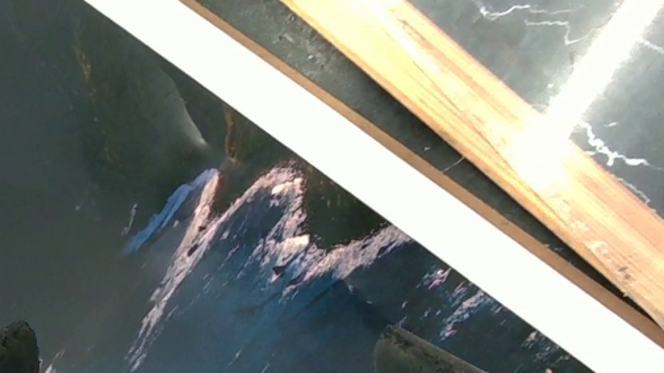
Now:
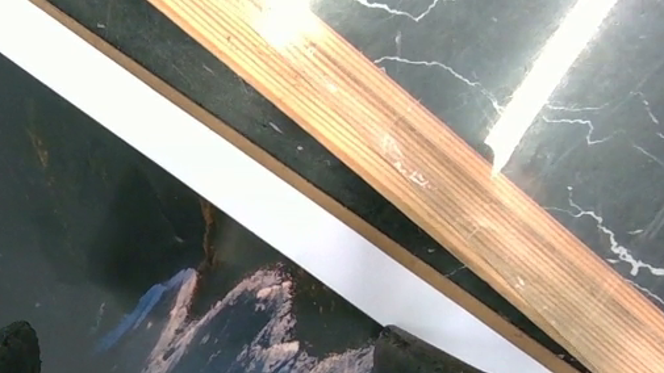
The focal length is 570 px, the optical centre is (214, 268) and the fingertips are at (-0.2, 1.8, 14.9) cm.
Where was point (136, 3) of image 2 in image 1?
out of view
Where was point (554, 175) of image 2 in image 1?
[537, 75]
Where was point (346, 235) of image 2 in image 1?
[355, 135]
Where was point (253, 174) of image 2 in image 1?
[269, 78]
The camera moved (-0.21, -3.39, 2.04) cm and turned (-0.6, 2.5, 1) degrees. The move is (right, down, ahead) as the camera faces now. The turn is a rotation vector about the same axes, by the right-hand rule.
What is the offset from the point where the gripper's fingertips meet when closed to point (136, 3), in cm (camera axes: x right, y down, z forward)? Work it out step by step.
In image 1: out of view, so can't triangulate
Depth ≈ 14.6 cm
Right of the camera = (x - centre x) · depth / focal length = (136 - 214) · 14.6 / 570 = -2.0 cm
Down from the camera = (y - centre y) · depth / focal length = (3 - 268) · 14.6 / 570 = -6.8 cm
From the fingertips = (right, down, depth) - fingertips = (-2.0, -6.8, 14.6) - (-0.2, 1.8, 14.9) = (-1.8, -8.6, -0.3) cm
Between the fingers? no
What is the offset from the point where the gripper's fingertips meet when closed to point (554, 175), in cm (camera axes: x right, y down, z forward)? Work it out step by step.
In image 1: (537, 75)
Lens distortion: small
Without the rotation = (537, 75) rotated by (0.6, -2.5, -1) degrees = (503, 68)
Shift in y = 68 - 175 = -107 px
Pixels from centre = 68 - 268 = -200 px
Depth = (focal length · move down - pixels from centre · move ahead) / shift = (570 · (-3.39) - (-200) · 2.04) / (-107) = (-1932.3 - (-408)) / (-107) = -1524.3 / (-107) = 14.2 cm
Right of the camera = (x - centre x) · depth / focal length = (554 - 214) · 14.2 / 570 = 8.5 cm
Down from the camera = (y - centre y) · depth / focal length = (175 - 268) · 14.2 / 570 = -2.3 cm
From the fingertips = (right, down, depth) - fingertips = (8.5, -2.3, 14.2) - (-0.2, 1.8, 14.9) = (8.7, -4.1, -0.7) cm
Between the fingers? no
